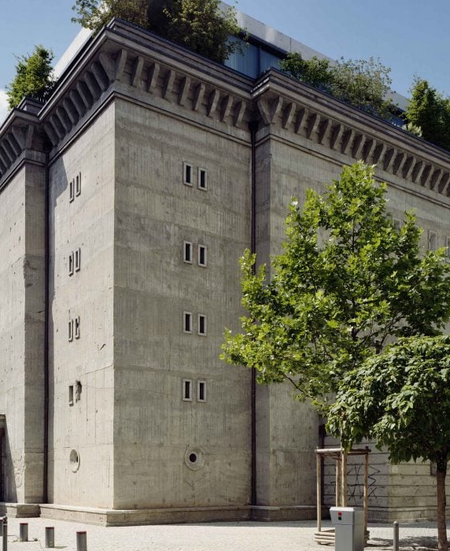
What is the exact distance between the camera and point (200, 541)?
76.4ft

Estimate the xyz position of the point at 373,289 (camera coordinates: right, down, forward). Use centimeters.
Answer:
(455, 42, 2327)

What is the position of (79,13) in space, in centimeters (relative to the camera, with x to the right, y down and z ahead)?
(-781, -1408, 4017)

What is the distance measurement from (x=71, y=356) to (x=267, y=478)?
34.4ft

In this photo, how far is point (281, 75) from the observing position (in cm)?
3656

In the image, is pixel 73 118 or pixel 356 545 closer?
pixel 356 545

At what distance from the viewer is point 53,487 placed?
3617 cm

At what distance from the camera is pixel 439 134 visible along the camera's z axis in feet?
173

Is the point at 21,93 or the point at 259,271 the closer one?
the point at 259,271

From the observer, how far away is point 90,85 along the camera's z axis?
34.3 meters

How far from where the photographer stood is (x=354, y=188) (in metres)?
23.8

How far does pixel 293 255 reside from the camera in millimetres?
23761

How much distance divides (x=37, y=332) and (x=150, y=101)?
13.2 m

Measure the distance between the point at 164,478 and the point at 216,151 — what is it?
1522 cm

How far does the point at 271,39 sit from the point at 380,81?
792cm

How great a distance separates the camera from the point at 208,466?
32960 mm

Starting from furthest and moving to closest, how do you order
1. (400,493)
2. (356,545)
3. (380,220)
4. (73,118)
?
(73,118) > (400,493) > (380,220) > (356,545)

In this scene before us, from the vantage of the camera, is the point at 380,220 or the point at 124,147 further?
the point at 124,147

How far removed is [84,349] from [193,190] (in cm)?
880

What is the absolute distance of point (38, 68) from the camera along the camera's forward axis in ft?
151

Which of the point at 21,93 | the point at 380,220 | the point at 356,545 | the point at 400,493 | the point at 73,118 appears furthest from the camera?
the point at 21,93

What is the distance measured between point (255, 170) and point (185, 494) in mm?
15668

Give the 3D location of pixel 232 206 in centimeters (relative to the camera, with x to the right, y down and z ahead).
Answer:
(35, -329, 3593)
